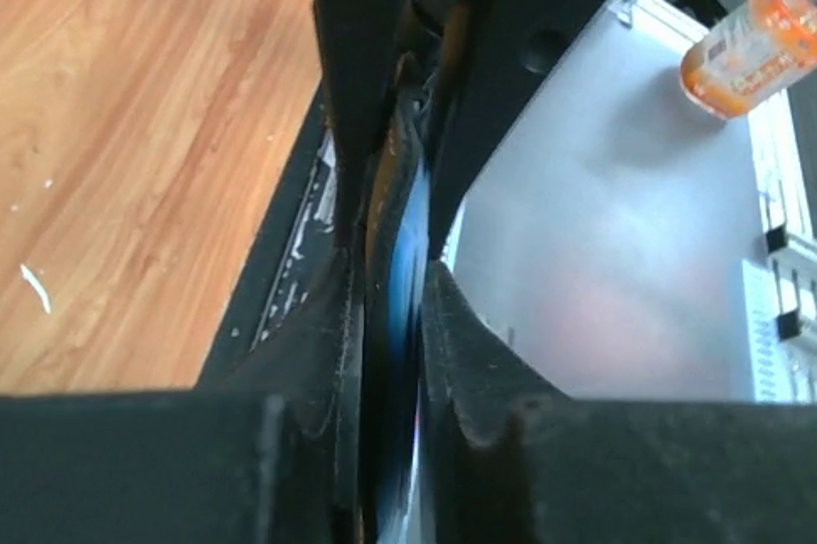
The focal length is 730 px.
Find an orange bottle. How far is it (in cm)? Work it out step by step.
Location: (768, 44)
Opposite edges: (745, 2), (803, 77)
Apparent size = sqrt((803 - 745)**2 + (77 - 2)**2) = 95 px
Actual size ~ 10.6 cm
Depth = focal length * actual size / apparent size = 730 * 10.6 / 95 = 81.5 cm
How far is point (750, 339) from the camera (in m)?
0.72
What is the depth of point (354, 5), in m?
0.12
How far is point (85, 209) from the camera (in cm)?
47.1
